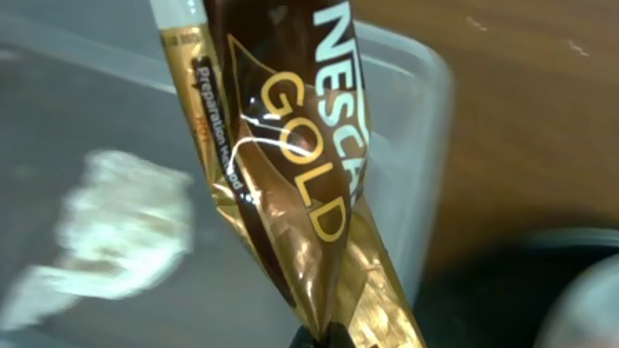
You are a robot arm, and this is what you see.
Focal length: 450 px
Q: How much further from the camera does point (37,94) appear to be than point (382,71)?
A: About 81 mm.
Q: Farther one, point (36,271) or point (265,89)?
A: Point (36,271).
Q: depth from camera for point (13,174)
A: About 281 mm.
Q: How far does the camera sit from point (574,68)?
A: About 330 mm.
